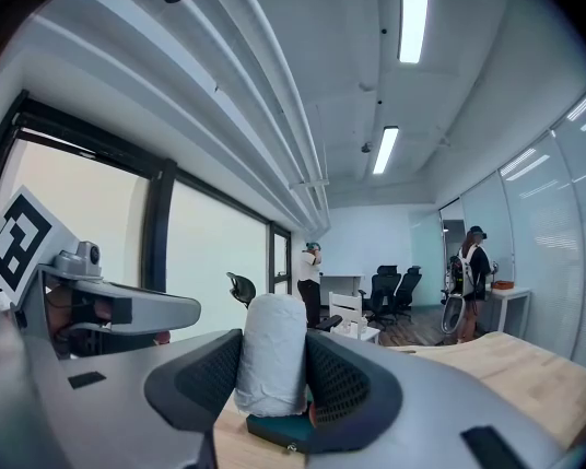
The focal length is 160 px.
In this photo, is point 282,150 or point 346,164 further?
point 346,164

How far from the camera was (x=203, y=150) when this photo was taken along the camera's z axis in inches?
31.33

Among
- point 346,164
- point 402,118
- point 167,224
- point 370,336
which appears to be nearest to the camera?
point 167,224

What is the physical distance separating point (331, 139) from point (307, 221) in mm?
1597

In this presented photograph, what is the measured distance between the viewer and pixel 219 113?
81.1 cm

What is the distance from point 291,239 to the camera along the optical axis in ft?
10.360

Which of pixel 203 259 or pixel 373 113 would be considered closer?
pixel 203 259

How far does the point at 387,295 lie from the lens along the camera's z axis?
7.995 ft

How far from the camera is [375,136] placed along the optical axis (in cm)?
268.7

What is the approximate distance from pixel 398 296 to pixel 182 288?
346.1 centimetres

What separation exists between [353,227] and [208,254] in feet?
11.090

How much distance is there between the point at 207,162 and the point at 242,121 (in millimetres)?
364

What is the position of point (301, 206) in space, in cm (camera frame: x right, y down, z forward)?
(12.3, -42.0, 241.0)

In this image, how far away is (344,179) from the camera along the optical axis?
4087mm

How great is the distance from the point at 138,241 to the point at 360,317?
1.735 metres

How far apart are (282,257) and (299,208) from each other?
37.02 inches

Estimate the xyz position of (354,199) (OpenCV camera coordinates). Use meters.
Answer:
(1.527, -0.870, 3.940)

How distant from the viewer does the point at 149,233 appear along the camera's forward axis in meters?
0.684

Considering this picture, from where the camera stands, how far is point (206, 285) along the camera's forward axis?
1.126m

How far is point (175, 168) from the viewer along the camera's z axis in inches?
32.66

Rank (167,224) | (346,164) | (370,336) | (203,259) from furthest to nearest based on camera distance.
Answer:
(346,164)
(370,336)
(203,259)
(167,224)

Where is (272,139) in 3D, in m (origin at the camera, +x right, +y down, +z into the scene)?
(-0.128, -0.656, 1.041)

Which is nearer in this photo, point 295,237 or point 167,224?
point 167,224
